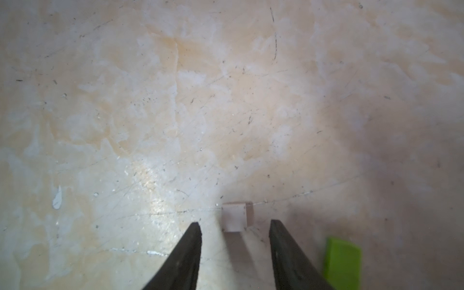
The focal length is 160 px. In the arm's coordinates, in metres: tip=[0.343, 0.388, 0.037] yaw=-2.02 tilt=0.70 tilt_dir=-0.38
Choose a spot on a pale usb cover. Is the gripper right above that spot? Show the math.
Pale usb cover: pixel (233, 213)
Going straight down, the gripper lands at: (236, 226)
Offset right in the picture ≈ -0.003 m
Offset up in the picture ≈ 0.008 m
Picture right, in the arm's axes = (cos(yaw), sin(yaw)) = (cos(-2.02), sin(-2.02)) = (-0.434, -0.901)
Picture up, in the arm's axes = (-sin(yaw), cos(yaw)) = (0.901, -0.434)
Move = offset right · picture right + offset up · picture up = -0.003 · (-0.434, -0.901) + 0.008 · (0.901, -0.434) = (0.009, -0.001) m
Goal = tip + move = (0.343, 0.388) + (0.009, -0.001) = (0.352, 0.387) m
Length of the move = √(0.009² + (-0.001)²) = 0.009 m
Lined up (within 0.02 m)? 0.009 < 0.02, so yes
